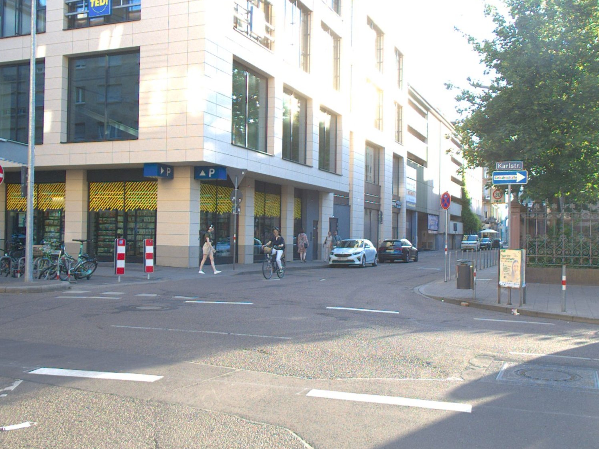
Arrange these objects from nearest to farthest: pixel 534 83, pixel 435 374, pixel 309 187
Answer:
pixel 435 374 < pixel 534 83 < pixel 309 187

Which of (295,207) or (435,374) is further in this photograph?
(295,207)

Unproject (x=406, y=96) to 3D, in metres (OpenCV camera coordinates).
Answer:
(9.64, -11.03, 58.76)

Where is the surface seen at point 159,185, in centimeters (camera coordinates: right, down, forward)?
(-560, -148, 2573)

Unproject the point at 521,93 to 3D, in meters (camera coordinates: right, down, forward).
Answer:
(6.94, -3.91, 20.35)

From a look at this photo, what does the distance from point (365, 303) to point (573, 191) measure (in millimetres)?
9205

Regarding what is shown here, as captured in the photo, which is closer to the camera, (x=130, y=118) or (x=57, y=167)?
(x=57, y=167)

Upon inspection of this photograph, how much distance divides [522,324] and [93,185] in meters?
19.6

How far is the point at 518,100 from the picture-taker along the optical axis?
2014cm

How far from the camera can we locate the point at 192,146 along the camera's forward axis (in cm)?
2363

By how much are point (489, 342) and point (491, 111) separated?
15.0 meters

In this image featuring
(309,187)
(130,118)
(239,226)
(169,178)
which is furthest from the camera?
(130,118)

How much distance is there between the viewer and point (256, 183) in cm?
3103

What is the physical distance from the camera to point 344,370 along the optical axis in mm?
7424

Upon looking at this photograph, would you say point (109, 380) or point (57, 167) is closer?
point (109, 380)

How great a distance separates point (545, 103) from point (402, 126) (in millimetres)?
38427

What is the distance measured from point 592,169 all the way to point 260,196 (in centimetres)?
1561

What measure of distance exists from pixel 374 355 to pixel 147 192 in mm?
19684

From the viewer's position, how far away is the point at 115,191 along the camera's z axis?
27.1 m

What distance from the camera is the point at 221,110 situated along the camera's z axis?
24.6 m

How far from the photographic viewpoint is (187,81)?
23809 mm

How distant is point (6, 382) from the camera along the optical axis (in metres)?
6.71

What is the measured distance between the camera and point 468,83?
76.3 feet
